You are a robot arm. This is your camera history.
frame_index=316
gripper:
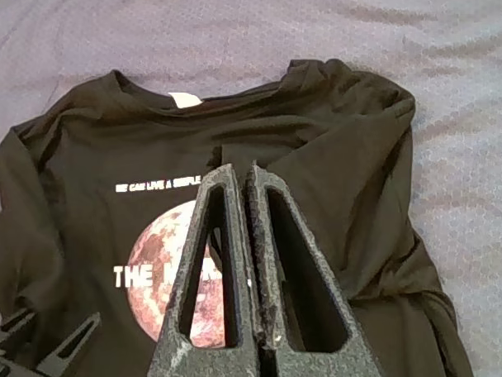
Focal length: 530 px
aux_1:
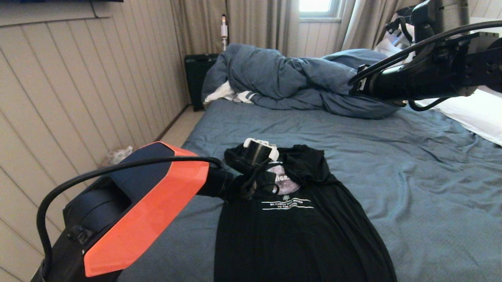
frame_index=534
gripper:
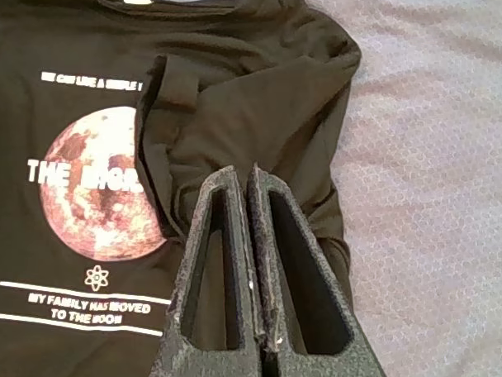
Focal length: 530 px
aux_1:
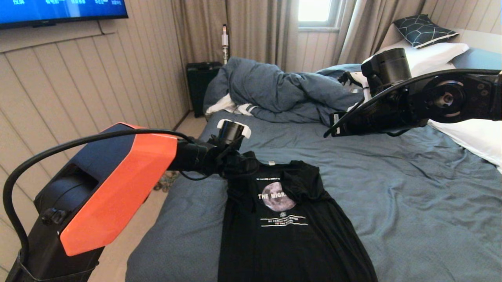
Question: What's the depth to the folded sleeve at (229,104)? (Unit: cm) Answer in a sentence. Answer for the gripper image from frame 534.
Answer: The folded sleeve at (229,104) sits about 47.4 cm away.

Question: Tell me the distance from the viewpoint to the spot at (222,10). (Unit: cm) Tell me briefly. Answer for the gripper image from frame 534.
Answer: Around 48.9 cm.

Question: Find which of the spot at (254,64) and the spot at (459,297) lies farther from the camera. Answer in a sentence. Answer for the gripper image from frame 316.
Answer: The spot at (254,64) is the more distant one.

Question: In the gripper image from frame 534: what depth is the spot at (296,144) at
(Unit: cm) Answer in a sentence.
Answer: That's 47.3 cm.

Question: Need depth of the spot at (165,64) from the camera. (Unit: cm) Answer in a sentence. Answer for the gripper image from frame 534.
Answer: It's roughly 45.7 cm from the lens.

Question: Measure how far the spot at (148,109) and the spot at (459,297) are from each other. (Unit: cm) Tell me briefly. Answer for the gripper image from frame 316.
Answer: 32.9 cm or so.

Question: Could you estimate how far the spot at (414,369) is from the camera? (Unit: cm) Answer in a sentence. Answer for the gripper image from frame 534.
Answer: The depth is 45.4 cm.

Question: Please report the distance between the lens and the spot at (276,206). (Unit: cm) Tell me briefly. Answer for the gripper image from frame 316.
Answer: About 11.2 cm.

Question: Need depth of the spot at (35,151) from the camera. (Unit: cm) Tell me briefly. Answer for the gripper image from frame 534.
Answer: Around 45.6 cm.

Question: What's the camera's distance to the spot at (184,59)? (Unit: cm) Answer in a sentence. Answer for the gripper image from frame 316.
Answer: It's 57.4 cm away.

